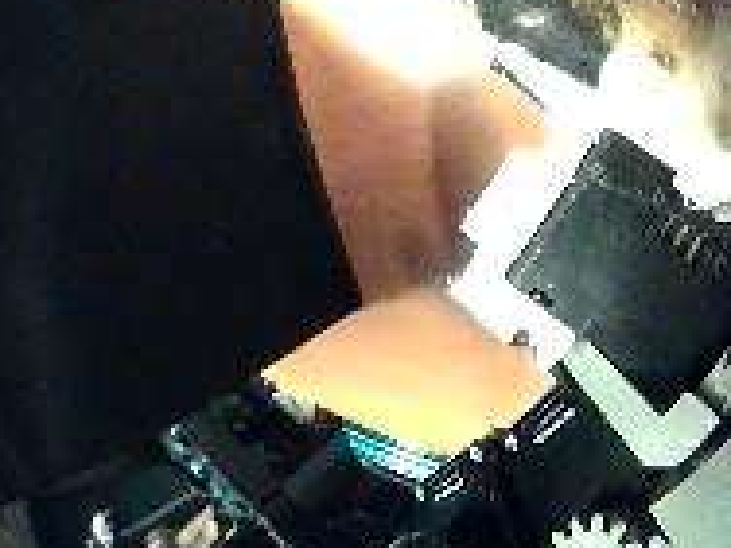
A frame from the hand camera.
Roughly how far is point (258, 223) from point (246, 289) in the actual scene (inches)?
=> 1.5 inches
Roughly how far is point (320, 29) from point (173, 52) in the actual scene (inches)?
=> 3.9 inches
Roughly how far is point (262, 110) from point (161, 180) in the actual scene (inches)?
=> 3.2 inches
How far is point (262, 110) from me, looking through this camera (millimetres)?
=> 166 millimetres
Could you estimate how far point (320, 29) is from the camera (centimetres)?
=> 15.7 centimetres
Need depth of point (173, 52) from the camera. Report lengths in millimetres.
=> 120 millimetres
